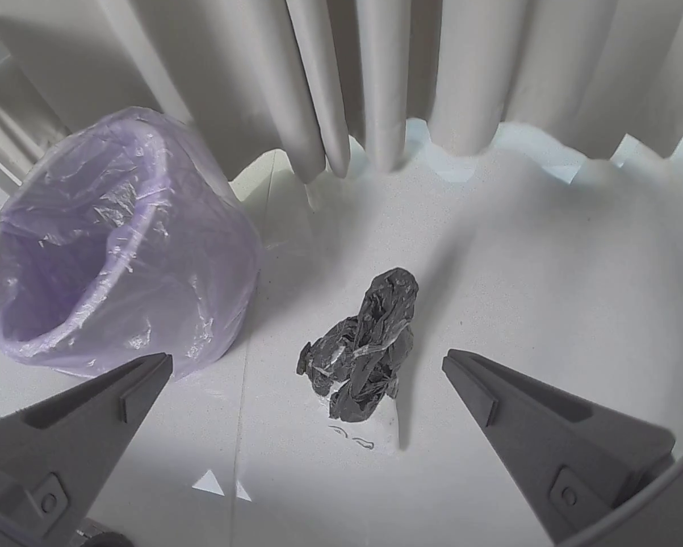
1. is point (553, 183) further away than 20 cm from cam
Yes
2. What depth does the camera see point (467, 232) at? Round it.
40 cm
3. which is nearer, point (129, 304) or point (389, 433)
Point (129, 304)
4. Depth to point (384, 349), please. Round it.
20 cm
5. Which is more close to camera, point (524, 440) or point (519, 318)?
Point (524, 440)
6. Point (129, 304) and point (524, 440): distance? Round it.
20 cm
